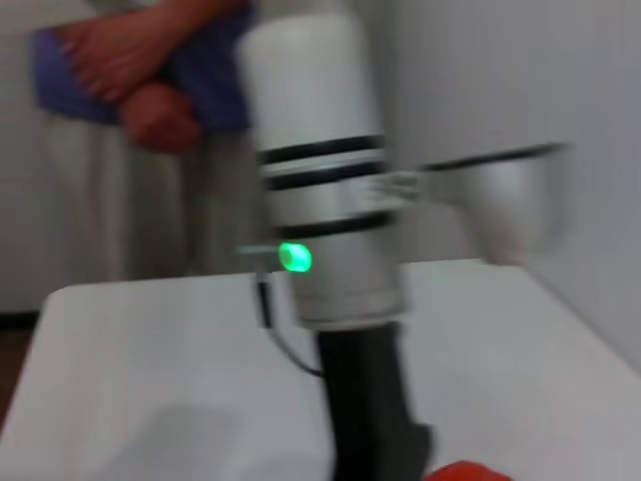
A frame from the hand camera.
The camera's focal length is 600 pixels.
<question>Determine the distance from the point at (x=466, y=426) to the point at (x=525, y=418). Answer in metres.</question>
<answer>About 0.055 meters.</answer>
<question>Estimate the distance from the camera to the point at (x=419, y=366). Answer in metres.</question>
<answer>0.577 meters from the camera.</answer>
<question>What is the distance between the camera and the point at (x=517, y=364)? Answer in metres.</question>
<answer>It's 0.588 meters away.</answer>
<question>I need to know: is the point at (x=525, y=418) nearer the camera than the point at (x=520, y=135) is? Return a boolean.</question>
<answer>True</answer>
<question>Please tell me the depth of the point at (x=159, y=462) as seen from the camera. Answer in metres.</question>
<answer>It's 0.460 meters away.</answer>
<question>Can you tell how far the point at (x=466, y=426) is from the camera? Answer in metres.</question>
<answer>0.508 meters from the camera.</answer>
